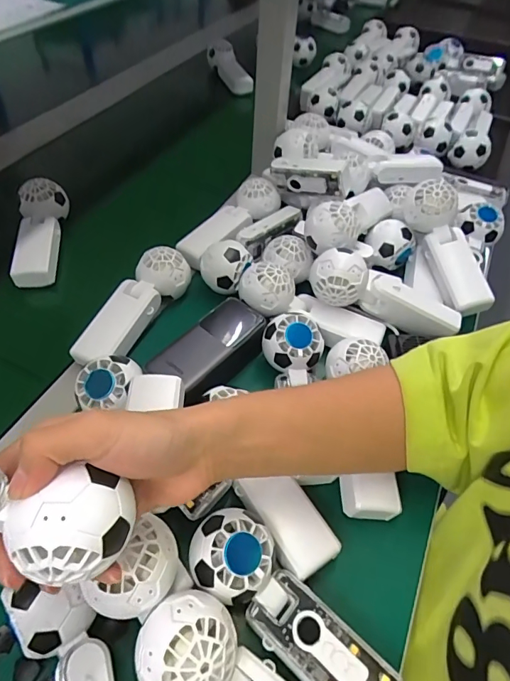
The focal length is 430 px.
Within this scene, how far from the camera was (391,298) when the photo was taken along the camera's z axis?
0.462 meters

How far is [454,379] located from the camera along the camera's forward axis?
32.6 centimetres

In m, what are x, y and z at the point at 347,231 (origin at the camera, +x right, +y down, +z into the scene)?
(0.104, -0.123, 0.481)

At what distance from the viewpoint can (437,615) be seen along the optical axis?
0.333 meters

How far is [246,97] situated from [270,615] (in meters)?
0.923

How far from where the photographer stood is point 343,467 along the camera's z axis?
1.051 feet

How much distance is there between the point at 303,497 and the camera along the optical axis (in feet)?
1.138

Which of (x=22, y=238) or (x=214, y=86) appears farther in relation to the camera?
(x=214, y=86)

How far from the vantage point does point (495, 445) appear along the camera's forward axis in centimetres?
29.2

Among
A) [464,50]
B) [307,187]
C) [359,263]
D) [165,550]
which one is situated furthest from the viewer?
[464,50]

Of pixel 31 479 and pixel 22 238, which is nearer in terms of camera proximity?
pixel 31 479

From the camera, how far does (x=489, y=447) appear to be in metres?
0.295

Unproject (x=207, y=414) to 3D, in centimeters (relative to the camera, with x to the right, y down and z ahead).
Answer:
(-2.9, 4.5, 25.8)

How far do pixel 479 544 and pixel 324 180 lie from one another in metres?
0.430

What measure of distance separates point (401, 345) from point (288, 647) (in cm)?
29.0

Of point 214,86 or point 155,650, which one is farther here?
point 214,86

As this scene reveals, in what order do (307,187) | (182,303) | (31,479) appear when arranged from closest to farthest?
(31,479), (182,303), (307,187)

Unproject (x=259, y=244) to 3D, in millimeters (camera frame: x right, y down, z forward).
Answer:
(6, -120, 535)

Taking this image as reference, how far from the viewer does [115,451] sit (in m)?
0.216

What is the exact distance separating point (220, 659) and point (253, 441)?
13.1cm

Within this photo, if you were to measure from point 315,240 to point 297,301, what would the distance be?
7.3 centimetres

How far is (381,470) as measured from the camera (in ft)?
1.133

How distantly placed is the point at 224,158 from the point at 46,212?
0.606 m
